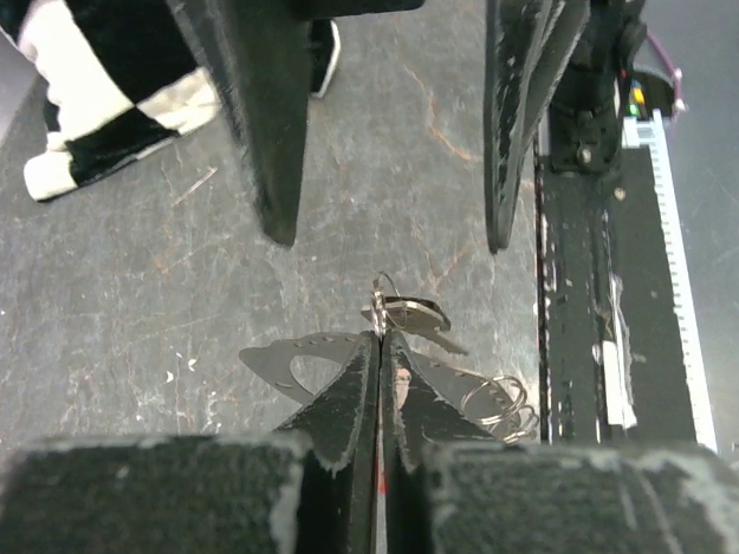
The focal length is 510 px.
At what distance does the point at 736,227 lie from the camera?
46.3 cm

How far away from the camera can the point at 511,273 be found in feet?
1.596

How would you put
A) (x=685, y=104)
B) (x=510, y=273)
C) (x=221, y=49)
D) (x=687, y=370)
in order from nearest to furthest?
1. (x=221, y=49)
2. (x=687, y=370)
3. (x=510, y=273)
4. (x=685, y=104)

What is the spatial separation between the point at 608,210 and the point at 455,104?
21.6 cm

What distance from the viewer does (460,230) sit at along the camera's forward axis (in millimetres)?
517

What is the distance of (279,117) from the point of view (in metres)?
0.140

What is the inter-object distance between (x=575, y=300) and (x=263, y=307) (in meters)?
0.301

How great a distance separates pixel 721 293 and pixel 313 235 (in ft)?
1.283

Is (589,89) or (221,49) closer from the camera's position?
(221,49)

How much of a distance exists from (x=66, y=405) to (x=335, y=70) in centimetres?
49.0

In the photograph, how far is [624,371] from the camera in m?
0.424

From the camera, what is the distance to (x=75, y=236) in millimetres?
608

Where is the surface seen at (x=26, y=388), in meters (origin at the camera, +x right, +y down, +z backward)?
(-0.348, 0.113, -0.528)

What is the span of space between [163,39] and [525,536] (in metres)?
0.654

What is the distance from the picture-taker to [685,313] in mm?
436

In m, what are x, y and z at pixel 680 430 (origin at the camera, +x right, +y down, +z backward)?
(0.249, 0.123, -0.396)

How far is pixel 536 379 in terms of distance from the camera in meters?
0.438

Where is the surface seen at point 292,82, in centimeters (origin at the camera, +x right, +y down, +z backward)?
(-2.2, -5.6, -14.7)

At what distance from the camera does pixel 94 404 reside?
506 millimetres

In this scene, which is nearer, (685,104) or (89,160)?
(685,104)

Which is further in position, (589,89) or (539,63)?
(589,89)

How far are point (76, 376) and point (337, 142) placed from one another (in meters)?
0.374

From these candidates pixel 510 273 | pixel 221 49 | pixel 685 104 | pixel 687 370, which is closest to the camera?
pixel 221 49
